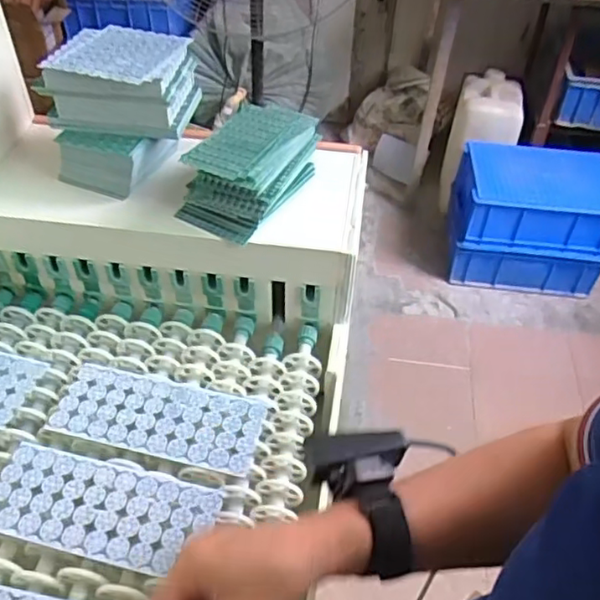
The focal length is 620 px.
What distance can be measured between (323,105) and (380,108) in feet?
0.865

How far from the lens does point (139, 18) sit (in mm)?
2557

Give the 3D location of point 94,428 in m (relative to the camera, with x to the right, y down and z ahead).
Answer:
(-0.189, 0.118, 0.575)

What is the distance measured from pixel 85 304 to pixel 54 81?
24.7 cm

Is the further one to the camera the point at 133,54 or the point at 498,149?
the point at 498,149

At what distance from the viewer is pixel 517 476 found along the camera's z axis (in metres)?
0.424

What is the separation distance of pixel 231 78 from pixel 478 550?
2.329 meters

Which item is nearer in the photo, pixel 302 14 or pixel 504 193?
pixel 504 193

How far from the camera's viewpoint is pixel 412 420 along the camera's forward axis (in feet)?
5.824

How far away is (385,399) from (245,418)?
127.0cm

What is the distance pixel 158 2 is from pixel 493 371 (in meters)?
1.946

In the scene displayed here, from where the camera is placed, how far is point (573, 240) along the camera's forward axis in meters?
1.941

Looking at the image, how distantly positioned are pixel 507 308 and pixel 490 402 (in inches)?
15.29

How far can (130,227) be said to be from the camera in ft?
2.102

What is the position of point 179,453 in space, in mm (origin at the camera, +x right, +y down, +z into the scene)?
(-108, 138, 561)

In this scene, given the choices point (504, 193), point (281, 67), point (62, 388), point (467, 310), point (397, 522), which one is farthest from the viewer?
point (281, 67)

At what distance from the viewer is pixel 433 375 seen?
6.159ft

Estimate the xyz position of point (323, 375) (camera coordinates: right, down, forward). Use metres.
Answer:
(0.024, 0.078, 0.652)

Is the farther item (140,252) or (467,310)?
(467,310)

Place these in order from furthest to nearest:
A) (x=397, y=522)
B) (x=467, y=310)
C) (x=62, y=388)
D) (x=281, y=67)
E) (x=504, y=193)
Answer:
(x=281, y=67) → (x=467, y=310) → (x=504, y=193) → (x=62, y=388) → (x=397, y=522)

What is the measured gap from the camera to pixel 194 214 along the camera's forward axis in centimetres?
65.2

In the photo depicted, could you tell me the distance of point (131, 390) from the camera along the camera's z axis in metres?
0.609

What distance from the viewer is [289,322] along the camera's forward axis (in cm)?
70.8
